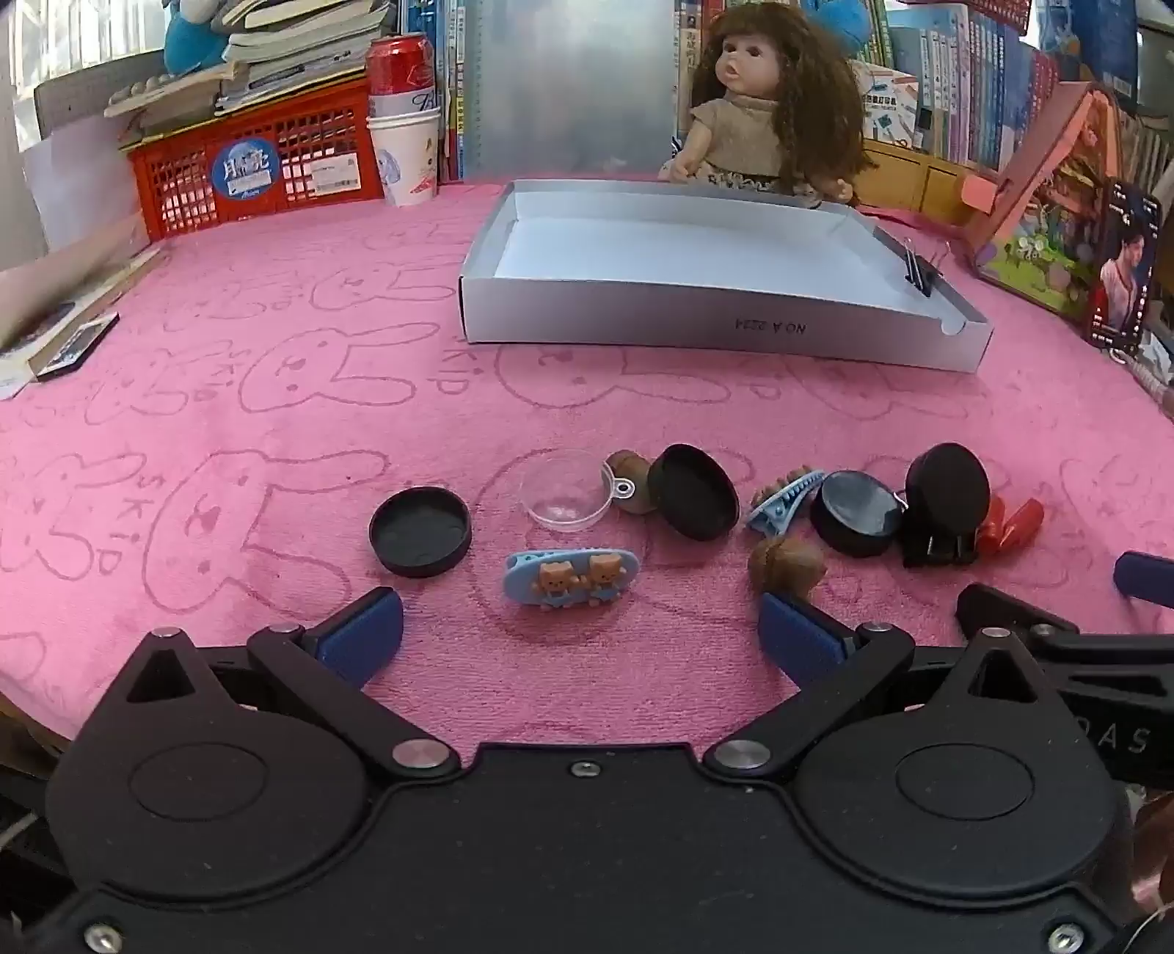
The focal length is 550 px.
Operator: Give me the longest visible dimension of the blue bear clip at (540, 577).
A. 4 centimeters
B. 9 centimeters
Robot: A
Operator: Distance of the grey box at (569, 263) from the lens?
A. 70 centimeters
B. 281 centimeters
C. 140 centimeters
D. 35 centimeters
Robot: D
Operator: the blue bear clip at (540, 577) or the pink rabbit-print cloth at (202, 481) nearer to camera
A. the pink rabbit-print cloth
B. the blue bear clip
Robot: B
